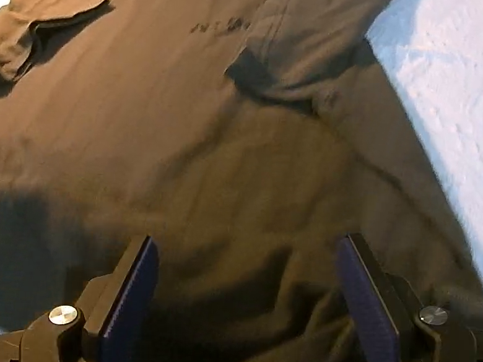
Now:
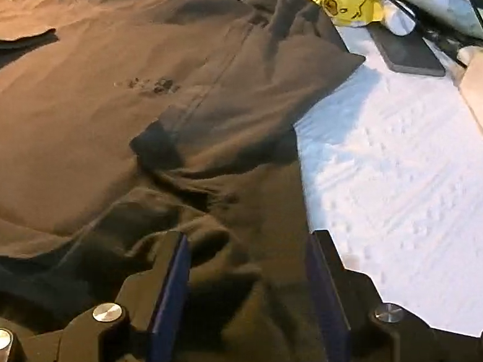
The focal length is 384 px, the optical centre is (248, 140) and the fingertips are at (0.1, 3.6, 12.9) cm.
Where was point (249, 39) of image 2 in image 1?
out of view
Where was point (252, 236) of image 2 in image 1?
[361, 122]
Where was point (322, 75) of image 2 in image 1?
out of view
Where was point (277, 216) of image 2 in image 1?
[375, 106]
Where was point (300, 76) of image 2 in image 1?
out of view
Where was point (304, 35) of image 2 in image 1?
out of view
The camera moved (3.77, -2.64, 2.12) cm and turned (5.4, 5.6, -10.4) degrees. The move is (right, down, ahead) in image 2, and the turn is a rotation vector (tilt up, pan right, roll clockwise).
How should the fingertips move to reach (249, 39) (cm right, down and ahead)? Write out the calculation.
In image 1: out of view, so can't triangulate
Depth by eye ≈ 32.6 cm
Right of the camera = (x - centre x) * depth / focal length = (249 - 248) * 32.6 / 384 = 0.1 cm
Down from the camera = (y - centre y) * depth / focal length = (39 - 140) * 32.6 / 384 = -8.6 cm
Offset = (right, down, depth) - fingertips = (0.1, -8.6, 32.6) - (0.1, 3.6, 12.9) = (0.0, -12.2, 19.7) cm
If I closed now, would that point be between the fingertips? no
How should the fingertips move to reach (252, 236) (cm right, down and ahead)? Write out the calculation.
In image 1: (361, 122)
Lens distortion: small
Corrected for the turn = (361, 122) rotated by (-5.4, -5.6, 10.4) degrees = (320, 175)
Parallax in x = 320 - 252 = 68 px
Pixels from centre = 320 - 248 = 72 px
Depth = (focal length * move right - pixels from centre * move ahead) / parallax = (384 * 3.77 - 72 * 2.12) / 68 = (1447.68 - 152.64) / 68 = 1295.04 / 68 = 19.0 cm
Right of the camera = (x - centre x) * depth / focal length = (252 - 248) * 19.0 / 384 = 0.2 cm
Down from the camera = (y - centre y) * depth / focal length = (236 - 140) * 19.0 / 384 = 4.8 cm
Offset = (right, down, depth) - fingertips = (0.2, 4.8, 19.0) - (0.1, 3.6, 12.9) = (0.1, 1.2, 6.1) cm
If I closed now, would that point be between the fingertips? no
